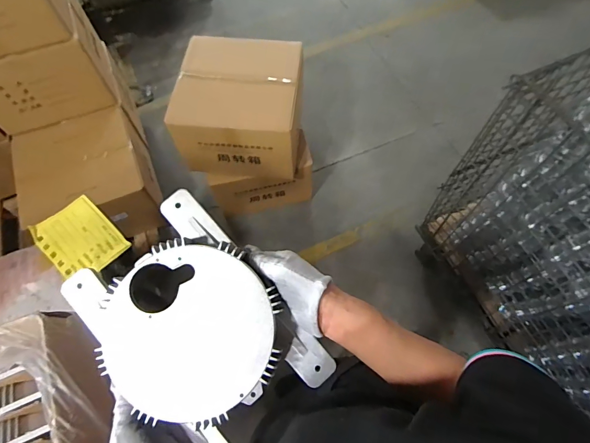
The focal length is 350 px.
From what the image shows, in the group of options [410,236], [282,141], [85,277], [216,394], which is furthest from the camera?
[410,236]

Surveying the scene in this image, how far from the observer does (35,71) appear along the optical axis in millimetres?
1223

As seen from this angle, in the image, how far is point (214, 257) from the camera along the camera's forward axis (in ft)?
1.22

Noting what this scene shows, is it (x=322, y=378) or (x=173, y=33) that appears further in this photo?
(x=173, y=33)

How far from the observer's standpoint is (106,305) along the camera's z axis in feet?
1.20

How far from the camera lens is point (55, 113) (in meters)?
1.37

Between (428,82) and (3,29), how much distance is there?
6.275 feet

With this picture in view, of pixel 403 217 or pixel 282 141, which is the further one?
pixel 403 217

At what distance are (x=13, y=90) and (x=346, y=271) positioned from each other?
1385mm

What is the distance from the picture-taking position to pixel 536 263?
39.21 inches

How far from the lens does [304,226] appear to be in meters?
1.59

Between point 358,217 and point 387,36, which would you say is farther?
point 387,36

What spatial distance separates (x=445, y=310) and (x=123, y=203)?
126.9cm

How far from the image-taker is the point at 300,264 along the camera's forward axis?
1.244ft

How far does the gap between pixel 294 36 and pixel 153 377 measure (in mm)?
2514

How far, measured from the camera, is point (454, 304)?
1352 millimetres

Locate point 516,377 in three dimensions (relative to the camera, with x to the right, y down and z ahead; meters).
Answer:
(0.180, 0.127, 0.280)

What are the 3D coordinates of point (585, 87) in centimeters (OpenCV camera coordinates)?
(78.1, -36.0, 93.3)

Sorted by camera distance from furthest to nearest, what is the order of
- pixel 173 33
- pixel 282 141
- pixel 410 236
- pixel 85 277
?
1. pixel 173 33
2. pixel 410 236
3. pixel 282 141
4. pixel 85 277

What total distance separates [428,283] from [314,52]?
1509mm

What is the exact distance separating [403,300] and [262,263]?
122.3 centimetres

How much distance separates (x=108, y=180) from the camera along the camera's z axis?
125.9 cm

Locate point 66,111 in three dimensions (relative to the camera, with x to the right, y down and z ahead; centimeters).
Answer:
(-87.4, -41.8, 137.9)
